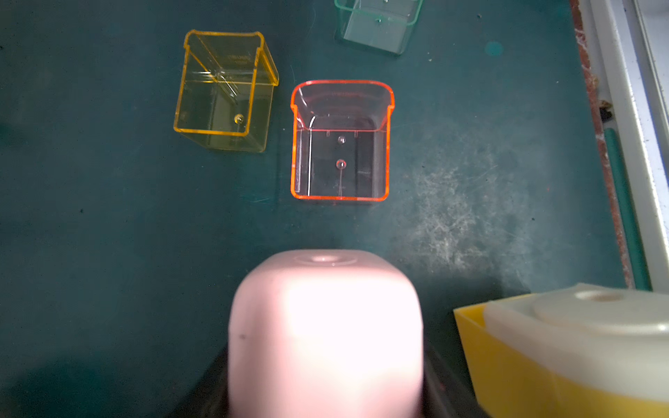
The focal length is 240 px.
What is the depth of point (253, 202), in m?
0.151
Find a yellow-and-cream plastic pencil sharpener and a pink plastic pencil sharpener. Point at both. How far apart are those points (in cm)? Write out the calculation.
Yellow-and-cream plastic pencil sharpener: pixel (561, 347), depth ≈ 6.9 cm
Pink plastic pencil sharpener: pixel (326, 326), depth ≈ 6.5 cm
Offset across the image ≈ 6.9 cm
Depth offset = 6.9 − 6.5 = 0.4 cm
Straight-line distance = √(offset across the image² + depth offset²) = √(6.9² + 0.4²) = 6.9 cm
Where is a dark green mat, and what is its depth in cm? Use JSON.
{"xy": [108, 235], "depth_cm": 15.3}
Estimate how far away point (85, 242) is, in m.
0.153
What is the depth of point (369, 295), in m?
0.069
